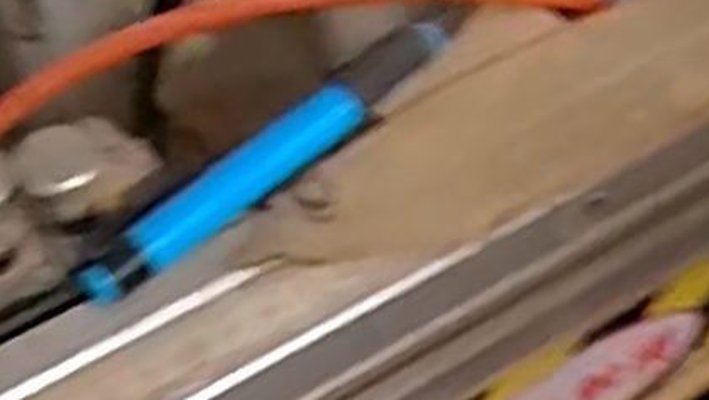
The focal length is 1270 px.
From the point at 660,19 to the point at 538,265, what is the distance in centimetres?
7.1

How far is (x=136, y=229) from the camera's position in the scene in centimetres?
28.5

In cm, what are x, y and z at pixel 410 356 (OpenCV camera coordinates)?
(1.5, 4.1, 33.6)

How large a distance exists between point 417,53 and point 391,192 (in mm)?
44

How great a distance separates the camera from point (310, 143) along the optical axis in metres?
0.31

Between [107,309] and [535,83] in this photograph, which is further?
[535,83]

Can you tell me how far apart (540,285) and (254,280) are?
9.5 centimetres

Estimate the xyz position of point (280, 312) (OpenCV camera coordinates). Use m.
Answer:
(-0.017, 0.026, 0.292)

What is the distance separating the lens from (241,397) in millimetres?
294

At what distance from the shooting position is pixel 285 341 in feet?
0.96

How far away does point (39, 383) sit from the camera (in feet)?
0.91

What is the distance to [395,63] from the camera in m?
0.33

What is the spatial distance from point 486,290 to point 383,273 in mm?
46

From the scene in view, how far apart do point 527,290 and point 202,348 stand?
0.339 ft

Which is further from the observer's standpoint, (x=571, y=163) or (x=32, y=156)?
(x=571, y=163)

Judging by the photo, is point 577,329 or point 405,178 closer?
point 405,178

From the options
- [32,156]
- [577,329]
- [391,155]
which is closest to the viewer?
[32,156]

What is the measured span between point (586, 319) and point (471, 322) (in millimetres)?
53

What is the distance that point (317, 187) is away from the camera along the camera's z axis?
30.3cm

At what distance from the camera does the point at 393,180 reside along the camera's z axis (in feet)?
1.01

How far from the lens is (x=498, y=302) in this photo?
34.4 cm

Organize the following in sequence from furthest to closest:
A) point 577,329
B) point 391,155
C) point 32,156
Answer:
point 577,329 → point 391,155 → point 32,156

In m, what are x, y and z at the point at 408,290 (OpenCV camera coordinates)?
(0.013, 0.022, 0.305)
